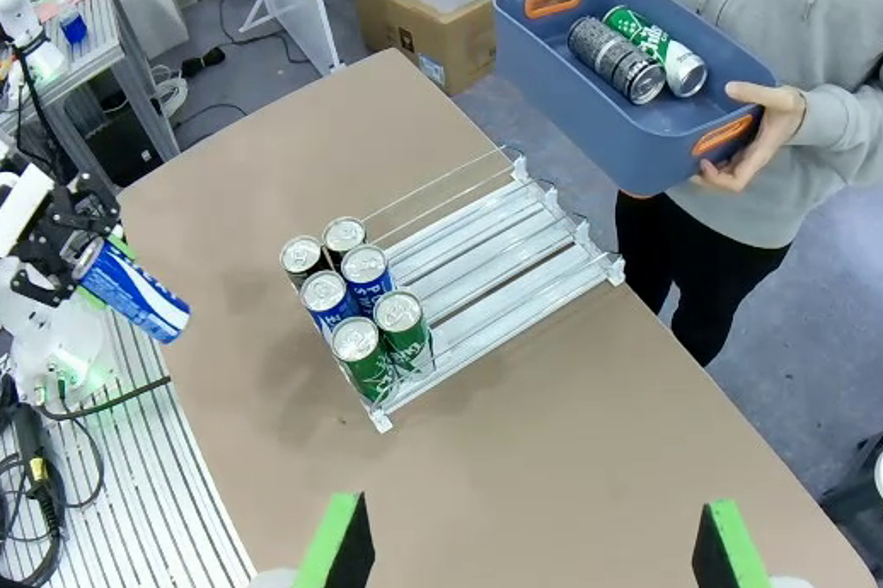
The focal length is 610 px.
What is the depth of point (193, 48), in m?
2.51
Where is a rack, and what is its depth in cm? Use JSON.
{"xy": [502, 261], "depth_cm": 82.6}
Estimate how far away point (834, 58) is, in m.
0.56
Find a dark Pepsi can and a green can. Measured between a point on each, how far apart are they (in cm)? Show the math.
Dark Pepsi can: at (365, 273), depth ~ 65.7 cm
Green can: at (362, 358), depth ~ 61.6 cm
Difference across the image ~ 9.3 cm
Depth difference = 65.7 - 61.6 = 4.1 cm
Distance = sqrt(difference across the image**2 + depth difference**2) = sqrt(9.3**2 + 4.1**2) = 10.2 cm
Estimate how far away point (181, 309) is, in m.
0.57
